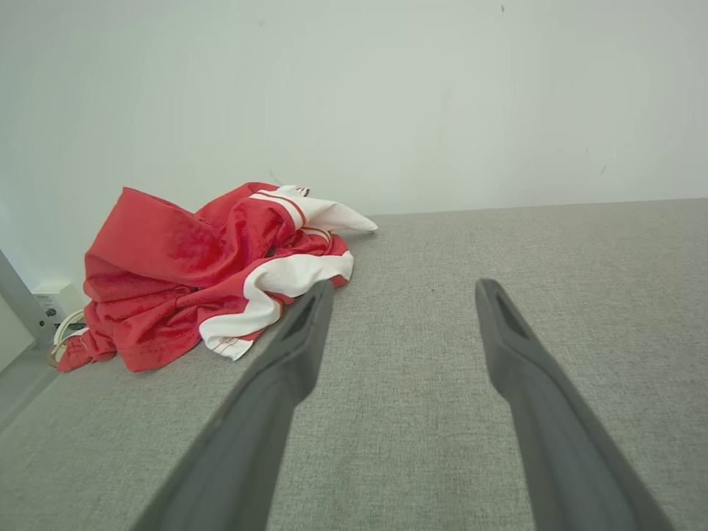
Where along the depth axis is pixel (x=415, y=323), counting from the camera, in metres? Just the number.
0.258
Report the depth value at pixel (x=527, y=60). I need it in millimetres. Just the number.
477
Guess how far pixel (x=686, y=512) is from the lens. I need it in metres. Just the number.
0.135
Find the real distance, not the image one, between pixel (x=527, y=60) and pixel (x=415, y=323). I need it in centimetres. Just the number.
44.9
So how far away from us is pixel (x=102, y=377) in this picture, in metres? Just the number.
0.289
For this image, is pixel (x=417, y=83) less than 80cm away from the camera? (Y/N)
Y
